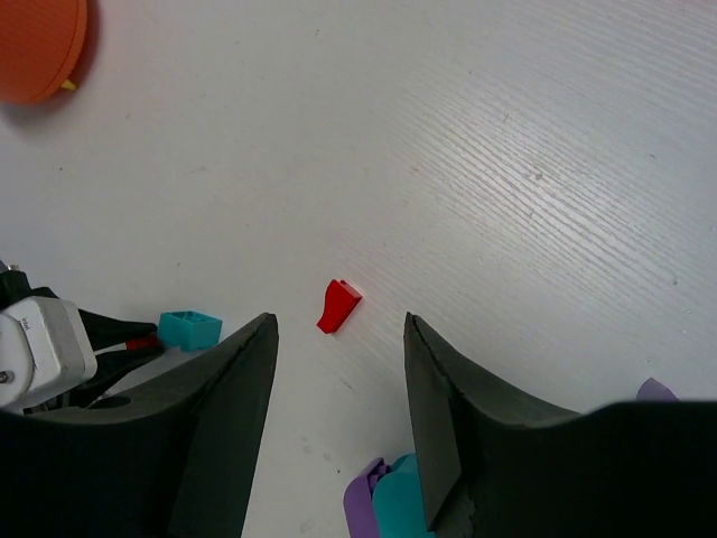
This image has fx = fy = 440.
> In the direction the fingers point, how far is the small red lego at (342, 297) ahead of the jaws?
Roughly 8.8 centimeters.
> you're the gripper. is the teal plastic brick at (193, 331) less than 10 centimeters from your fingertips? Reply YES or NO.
NO.
